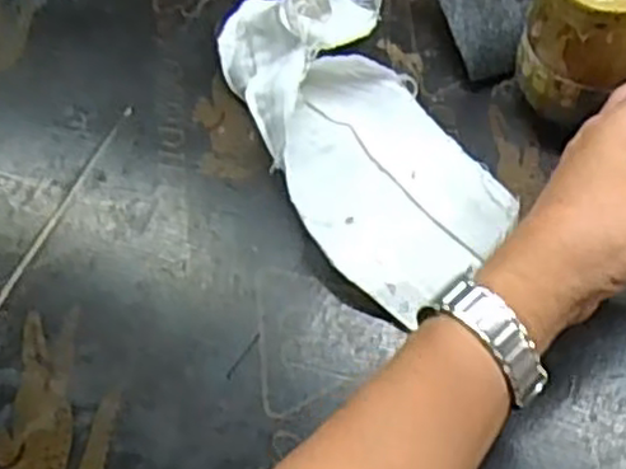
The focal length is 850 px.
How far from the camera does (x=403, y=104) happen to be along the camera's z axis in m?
0.46

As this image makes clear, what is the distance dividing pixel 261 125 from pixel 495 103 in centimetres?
13.0

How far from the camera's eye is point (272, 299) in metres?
0.42

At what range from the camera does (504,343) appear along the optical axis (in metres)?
0.31

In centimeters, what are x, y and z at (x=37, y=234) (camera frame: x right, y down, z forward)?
(-13.4, 0.1, 45.5)

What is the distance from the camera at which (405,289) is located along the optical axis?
410 mm

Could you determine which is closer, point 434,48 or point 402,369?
point 402,369

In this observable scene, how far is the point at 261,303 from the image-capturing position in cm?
42.3

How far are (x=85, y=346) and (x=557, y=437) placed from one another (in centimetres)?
22.6

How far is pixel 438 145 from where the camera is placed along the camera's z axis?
444 millimetres

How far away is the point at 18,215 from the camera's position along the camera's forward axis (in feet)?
1.52

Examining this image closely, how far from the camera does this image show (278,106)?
417mm

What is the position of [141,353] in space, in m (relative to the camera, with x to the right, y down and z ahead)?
(-0.078, 0.057, 0.416)

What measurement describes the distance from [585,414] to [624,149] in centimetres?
12.4

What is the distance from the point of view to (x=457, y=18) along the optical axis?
0.46m

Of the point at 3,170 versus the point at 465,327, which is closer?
the point at 465,327

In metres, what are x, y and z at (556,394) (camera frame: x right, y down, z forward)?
(0.114, 0.075, 0.383)

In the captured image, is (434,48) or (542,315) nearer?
(542,315)

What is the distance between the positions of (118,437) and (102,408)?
1.7 centimetres

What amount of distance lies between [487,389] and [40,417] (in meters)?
0.21

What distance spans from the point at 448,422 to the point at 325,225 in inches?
5.52
